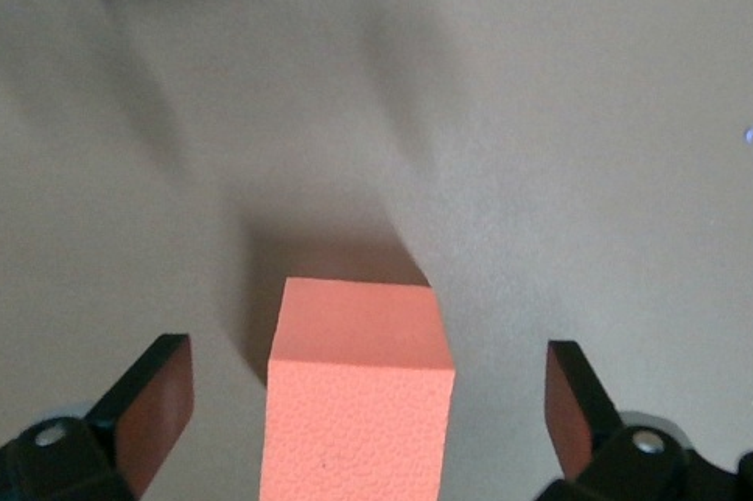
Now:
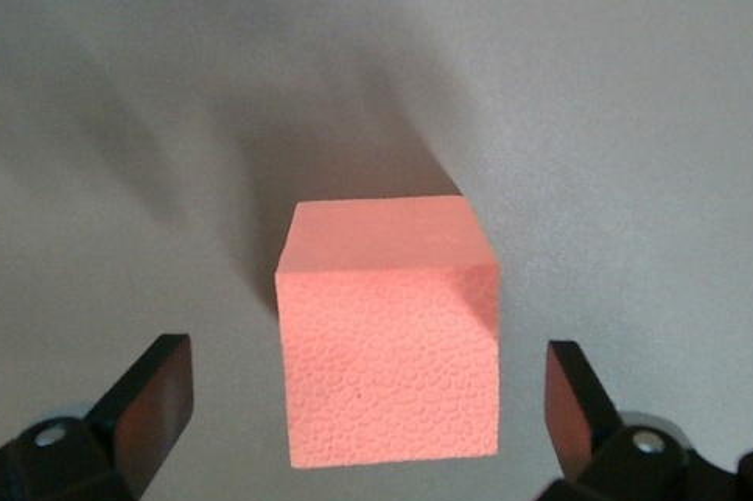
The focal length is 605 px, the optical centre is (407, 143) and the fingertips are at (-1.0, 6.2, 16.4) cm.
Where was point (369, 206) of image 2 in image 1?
[349, 289]
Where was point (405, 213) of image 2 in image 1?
[380, 305]
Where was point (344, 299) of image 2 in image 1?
[323, 386]
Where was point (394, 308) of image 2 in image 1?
[364, 398]
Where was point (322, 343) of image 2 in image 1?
[300, 419]
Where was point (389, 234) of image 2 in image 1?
[365, 325]
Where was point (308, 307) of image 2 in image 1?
[292, 389]
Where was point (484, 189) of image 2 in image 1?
[450, 283]
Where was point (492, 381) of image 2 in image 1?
[436, 465]
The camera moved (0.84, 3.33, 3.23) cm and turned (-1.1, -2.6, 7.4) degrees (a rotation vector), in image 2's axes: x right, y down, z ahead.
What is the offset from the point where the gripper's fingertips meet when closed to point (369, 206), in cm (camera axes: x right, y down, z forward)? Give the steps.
Match in image 1: (349, 289)
Lens distortion: small
Without the rotation = (349, 289) rotated by (1.1, 2.6, -7.4) degrees = (395, 281)
Shift in y = 281 − 206 = 75 px
Pixels from centre = 281 − 143 = 138 px
Depth = (focal length × move down − pixels from centre × move ahead) / shift = (605 × 3.33 − 138 × 3.23) / 75 = (2014.65 − 445.74) / 75 = 1568.91 / 75 = 20.9 cm
Right of the camera = (x − centre x) × depth / focal length = (369 − 407) × 20.9 / 605 = -1.3 cm
Down from the camera = (y − centre y) × depth / focal length = (206 − 143) × 20.9 / 605 = 2.2 cm
Offset = (right, down, depth) − fingertips = (-1.3, 2.2, 20.9) − (-1.0, 6.2, 16.4) = (-0.3, -4.0, 4.5) cm
Between the fingers? no
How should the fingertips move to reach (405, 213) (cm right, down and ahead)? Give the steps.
Match in image 1: (380, 305)
Lens distortion: small
Without the rotation = (380, 305) rotated by (1.1, 2.6, -7.4) degrees = (428, 293)
Shift in y = 293 − 213 = 80 px
Pixels from centre = 293 − 143 = 150 px
Depth = (focal length × move down − pixels from centre × move ahead) / shift = (605 × 3.33 − 150 × 3.23) / 80 = (2014.65 − 484.5) / 80 = 1530.15 / 80 = 19.1 cm
Right of the camera = (x − centre x) × depth / focal length = (405 − 407) × 19.1 / 605 = -0.1 cm
Down from the camera = (y − centre y) × depth / focal length = (213 − 143) × 19.1 / 605 = 2.2 cm
Offset = (right, down, depth) − fingertips = (-0.1, 2.2, 19.1) − (-1.0, 6.2, 16.4) = (0.9, -4.0, 2.7) cm
Between the fingers? no
